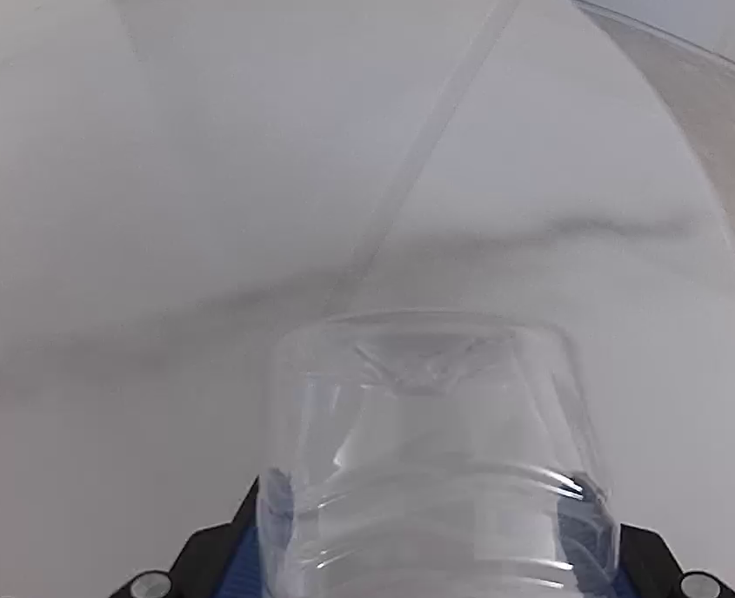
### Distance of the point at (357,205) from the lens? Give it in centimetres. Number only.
28.0

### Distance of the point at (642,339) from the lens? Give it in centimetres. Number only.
23.8

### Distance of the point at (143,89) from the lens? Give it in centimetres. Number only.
34.3

